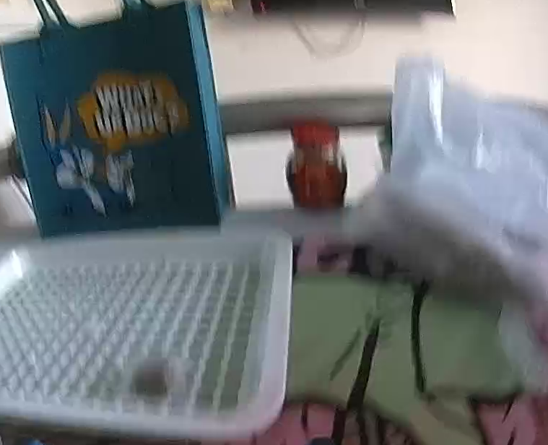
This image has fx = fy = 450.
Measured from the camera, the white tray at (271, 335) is 27.9 centimetres away.
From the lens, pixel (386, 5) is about 143.1 centimetres away.
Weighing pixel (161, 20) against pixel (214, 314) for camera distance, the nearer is pixel (214, 314).
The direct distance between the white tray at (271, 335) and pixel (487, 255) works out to 19.8 centimetres.
